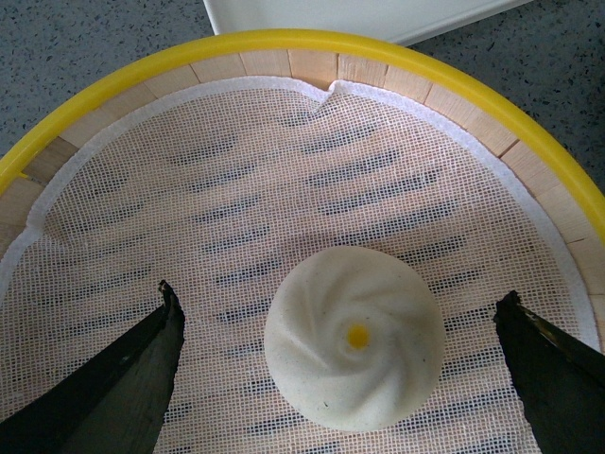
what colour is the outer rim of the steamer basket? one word Yellow
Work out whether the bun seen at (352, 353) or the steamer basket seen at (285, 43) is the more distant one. The steamer basket
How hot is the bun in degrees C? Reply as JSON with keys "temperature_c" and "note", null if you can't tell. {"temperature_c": null, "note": "can't tell temperature from the photo"}
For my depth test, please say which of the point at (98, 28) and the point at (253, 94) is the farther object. The point at (98, 28)
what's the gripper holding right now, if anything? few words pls Nothing, fingers are open
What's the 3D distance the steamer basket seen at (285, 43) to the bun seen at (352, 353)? 100 mm
